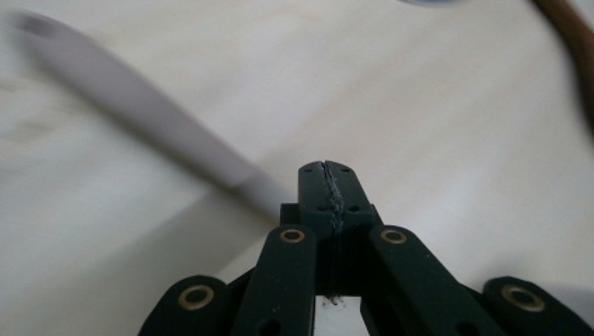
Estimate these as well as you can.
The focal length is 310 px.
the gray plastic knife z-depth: 5 inches
